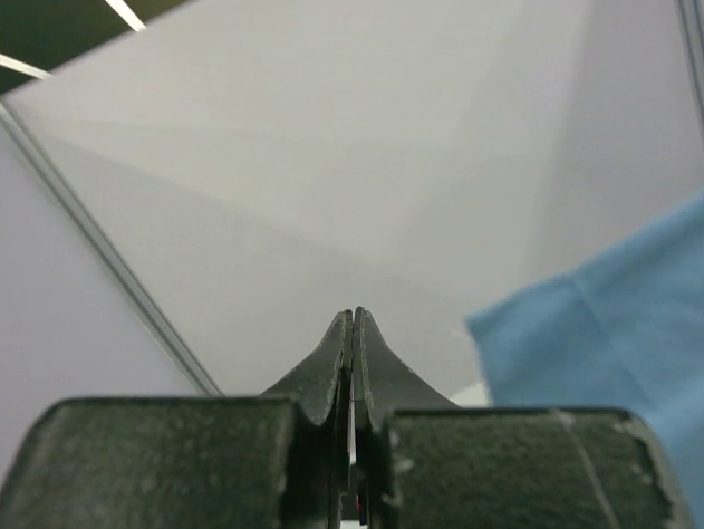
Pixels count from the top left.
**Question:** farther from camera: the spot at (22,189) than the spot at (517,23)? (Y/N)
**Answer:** N

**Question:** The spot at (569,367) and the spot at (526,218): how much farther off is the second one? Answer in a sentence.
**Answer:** The difference in camera distance, the spot at (526,218) minus the spot at (569,367), is 74.7 centimeters.

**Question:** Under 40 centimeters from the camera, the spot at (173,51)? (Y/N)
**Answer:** N

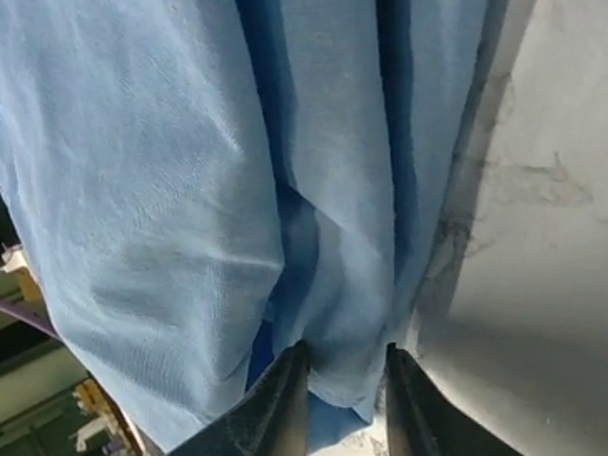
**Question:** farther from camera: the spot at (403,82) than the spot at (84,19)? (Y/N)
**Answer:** N

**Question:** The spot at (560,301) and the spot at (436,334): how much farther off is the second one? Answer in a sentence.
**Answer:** The difference in camera distance, the spot at (436,334) minus the spot at (560,301), is 3.9 centimeters.

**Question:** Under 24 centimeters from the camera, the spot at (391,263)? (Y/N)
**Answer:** Y

